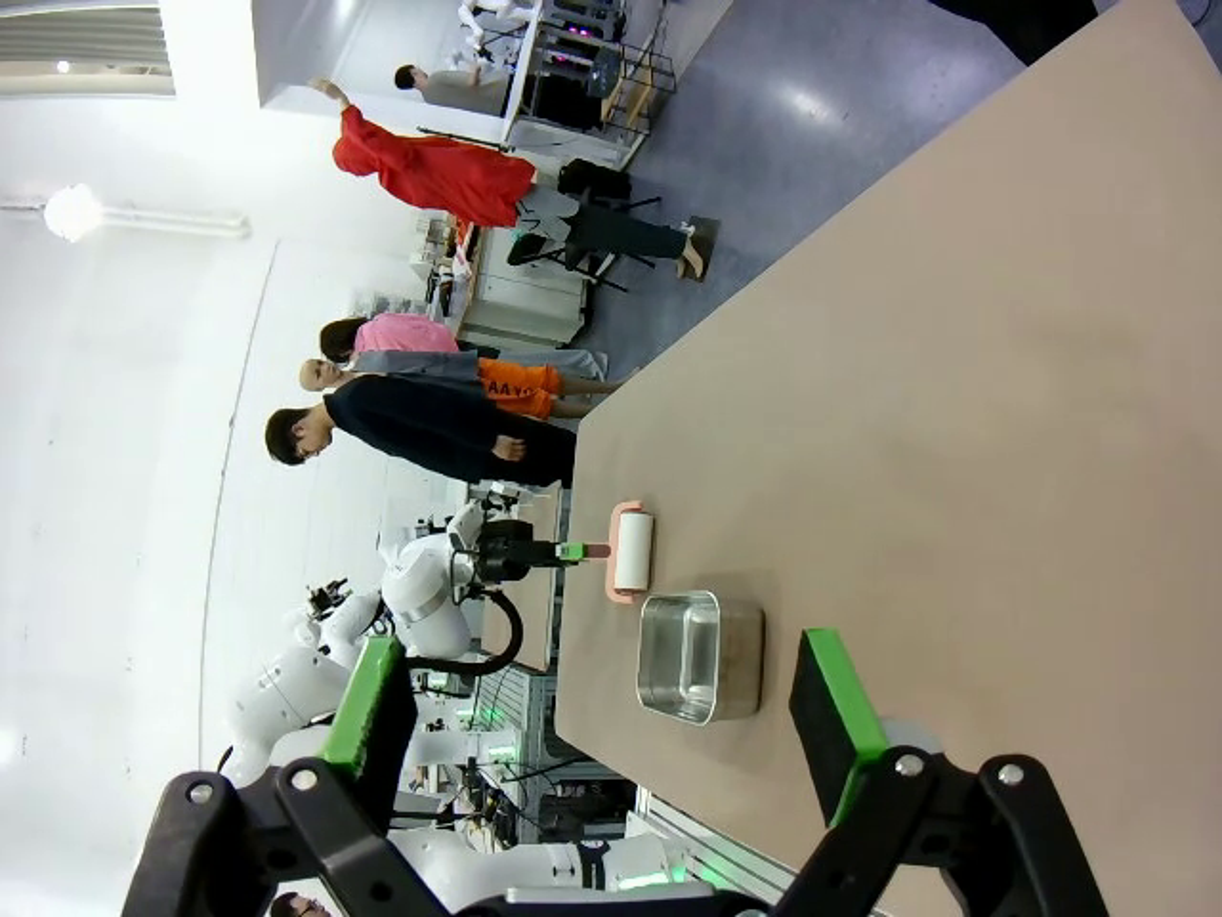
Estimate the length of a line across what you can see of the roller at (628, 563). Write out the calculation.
Actual size ≈ 13.8 cm
Opposite edges: (626, 603), (633, 502)
Apparent size = sqrt((633 - 626)^2 + (603 - 502)^2) = 101 px
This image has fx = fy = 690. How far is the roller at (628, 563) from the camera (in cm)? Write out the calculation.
Depth = focal length * actual size / apparent size = 690 * 13.8 / 101 = 94.3 cm
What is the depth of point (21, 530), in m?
3.390
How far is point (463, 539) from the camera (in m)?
1.015
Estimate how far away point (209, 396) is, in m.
4.069
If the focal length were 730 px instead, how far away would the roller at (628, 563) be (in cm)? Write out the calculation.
Depth = focal length * actual size / apparent size = 730 * 13.8 / 101 = 99.7 cm
